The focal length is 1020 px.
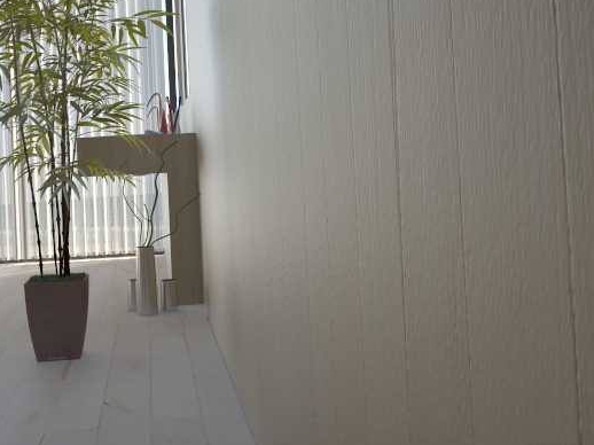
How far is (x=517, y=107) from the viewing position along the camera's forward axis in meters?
0.60

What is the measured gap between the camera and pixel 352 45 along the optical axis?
105 cm

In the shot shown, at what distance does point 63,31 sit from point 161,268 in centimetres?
286

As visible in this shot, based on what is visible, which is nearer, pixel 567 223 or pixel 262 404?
pixel 567 223

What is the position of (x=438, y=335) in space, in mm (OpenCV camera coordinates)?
(110, 87, 802)

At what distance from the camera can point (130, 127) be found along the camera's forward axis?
6957 millimetres

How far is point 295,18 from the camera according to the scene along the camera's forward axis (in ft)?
4.70

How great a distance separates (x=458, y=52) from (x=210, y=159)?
2895 millimetres

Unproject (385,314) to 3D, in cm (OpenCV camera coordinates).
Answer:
(8, 9, 98)

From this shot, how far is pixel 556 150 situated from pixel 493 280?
0.14 meters

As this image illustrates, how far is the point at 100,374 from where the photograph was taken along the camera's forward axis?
10.5 ft

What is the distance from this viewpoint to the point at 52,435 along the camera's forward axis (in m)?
2.50

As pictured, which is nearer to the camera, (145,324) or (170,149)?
(145,324)

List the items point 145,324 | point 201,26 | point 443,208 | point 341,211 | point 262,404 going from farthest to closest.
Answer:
point 145,324 > point 201,26 > point 262,404 > point 341,211 > point 443,208

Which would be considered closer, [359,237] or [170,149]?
[359,237]

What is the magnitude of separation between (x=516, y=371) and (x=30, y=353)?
316cm

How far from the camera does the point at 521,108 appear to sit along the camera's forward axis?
1.95 ft

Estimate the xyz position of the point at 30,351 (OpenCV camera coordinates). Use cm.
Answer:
(-94, 45, 363)

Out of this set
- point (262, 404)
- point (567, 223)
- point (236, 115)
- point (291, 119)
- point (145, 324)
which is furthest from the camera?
point (145, 324)

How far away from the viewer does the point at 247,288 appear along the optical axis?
241cm

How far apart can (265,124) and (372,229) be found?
0.88 m

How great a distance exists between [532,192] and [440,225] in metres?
0.19

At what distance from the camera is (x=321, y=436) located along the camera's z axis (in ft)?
4.64
